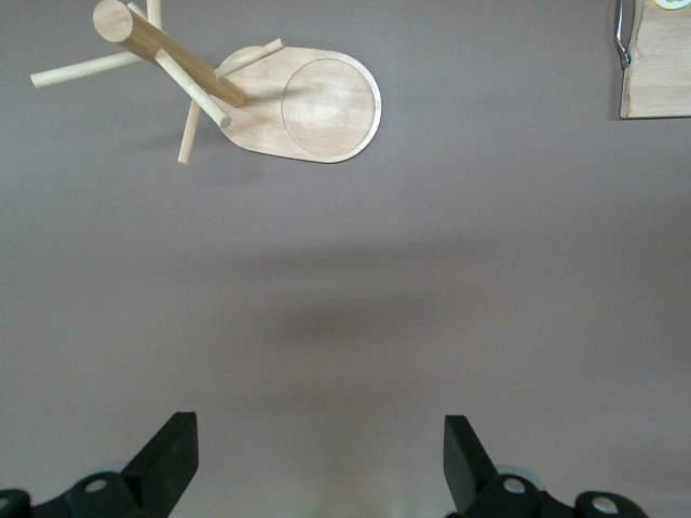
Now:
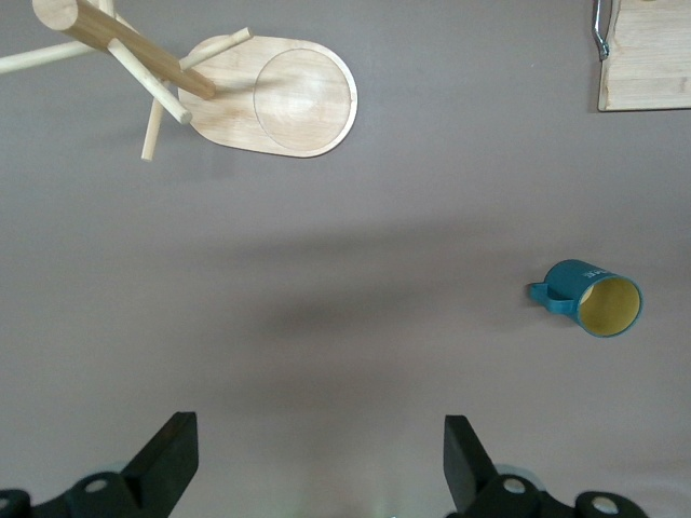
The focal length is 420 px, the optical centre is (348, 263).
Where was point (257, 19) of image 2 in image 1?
[286, 31]
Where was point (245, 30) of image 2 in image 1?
[278, 41]
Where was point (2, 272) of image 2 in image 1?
[41, 270]
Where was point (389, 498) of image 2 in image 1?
[406, 501]
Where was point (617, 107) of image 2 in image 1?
[638, 114]
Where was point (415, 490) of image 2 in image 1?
[432, 495]
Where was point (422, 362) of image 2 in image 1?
[441, 365]
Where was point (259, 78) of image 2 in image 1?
[287, 86]
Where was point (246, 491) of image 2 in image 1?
[265, 490]
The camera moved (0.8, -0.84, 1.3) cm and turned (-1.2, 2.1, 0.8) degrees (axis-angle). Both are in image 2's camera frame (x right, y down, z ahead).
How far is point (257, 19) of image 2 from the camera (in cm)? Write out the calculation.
In image 1: (286, 31)
Lens distortion: small
With the camera's turn undone = (286, 31) rotated by (1.2, -2.1, -0.8) degrees = (266, 19)
Disparity in x = 266 - 257 = 9 px, too small to triangulate
Depth ≈ 49.1 cm
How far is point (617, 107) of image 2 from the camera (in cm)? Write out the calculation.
In image 1: (638, 114)
Lens distortion: small
With the camera's turn undone = (638, 114) rotated by (1.2, -2.1, -0.8) degrees = (616, 104)
Disparity in y = 104 - 107 = -3 px, too small to triangulate
Depth ≈ 52.1 cm
